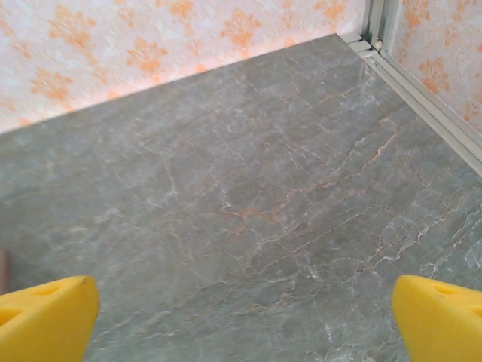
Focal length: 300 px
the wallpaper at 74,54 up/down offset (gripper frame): 0.05m up
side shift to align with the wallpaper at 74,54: 0.23m to the left
